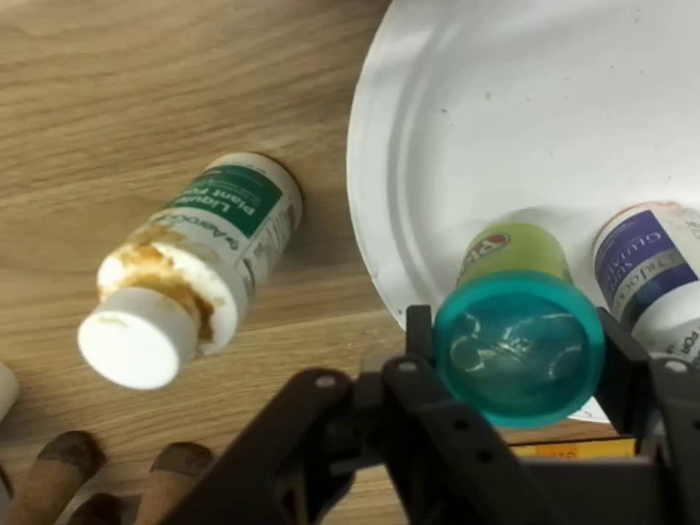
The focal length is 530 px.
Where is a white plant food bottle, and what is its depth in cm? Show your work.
Position in the image: (225, 211)
Edge pixels: (146, 222), (241, 325)
Size in pixels = sqrt((241 - 146)**2 + (325 - 222)**2) = 140 px
Actual size ~ 4.1 cm
Distance from the camera = focal length * actual size / size in pixels = 530 * 4.1 / 140 = 15.5 cm
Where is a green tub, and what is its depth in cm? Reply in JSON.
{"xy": [517, 255], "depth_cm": 16.0}
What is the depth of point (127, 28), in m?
0.19
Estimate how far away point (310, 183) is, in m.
0.21
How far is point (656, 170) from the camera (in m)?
0.20
